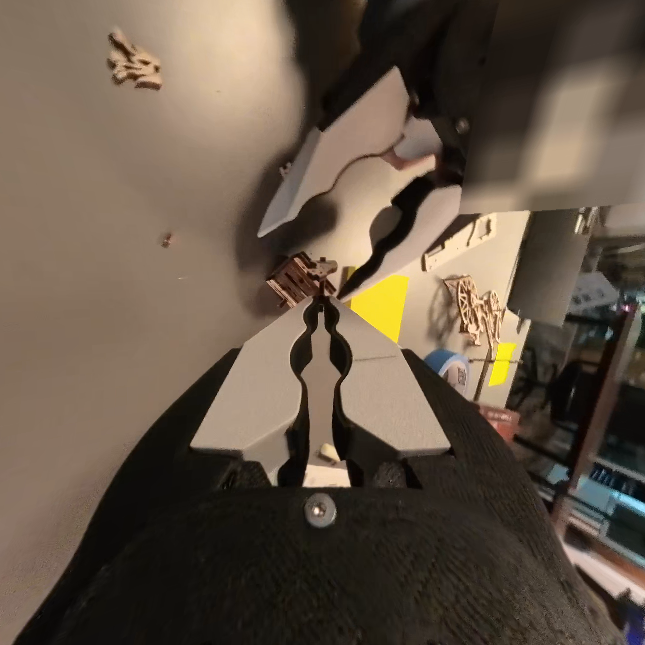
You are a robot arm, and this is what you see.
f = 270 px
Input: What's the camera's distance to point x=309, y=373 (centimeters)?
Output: 22.9 cm
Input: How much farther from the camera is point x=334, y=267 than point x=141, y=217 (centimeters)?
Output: 5.0 cm
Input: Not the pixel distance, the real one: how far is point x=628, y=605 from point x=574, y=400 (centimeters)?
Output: 234.4 cm
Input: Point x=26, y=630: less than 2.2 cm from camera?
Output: no
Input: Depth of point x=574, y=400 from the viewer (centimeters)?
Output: 225.1 cm
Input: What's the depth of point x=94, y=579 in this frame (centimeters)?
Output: 4.5 cm
